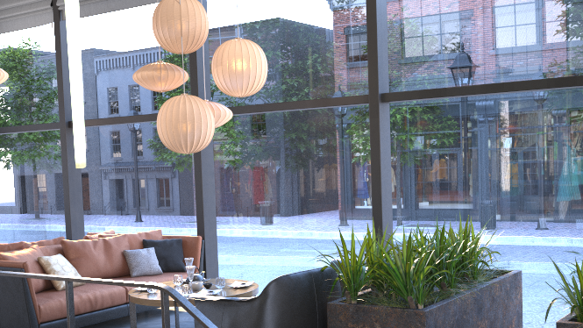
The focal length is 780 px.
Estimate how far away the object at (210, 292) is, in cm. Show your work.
Edges: (194, 293), (221, 294)
True size ~ 22.1 cm
Apparent size = sqrt((221 - 194)**2 + (294 - 293)**2) = 27 px
Depth = focal length * true size / apparent size = 780 * 22.1 / 27 = 638.4 cm
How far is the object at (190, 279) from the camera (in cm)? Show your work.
Edges: (190, 265), (191, 293)
True size ~ 22.6 cm
Apparent size = sqrt((191 - 190)**2 + (293 - 265)**2) = 28 px
Depth = focal length * true size / apparent size = 780 * 22.6 / 28 = 629.6 cm
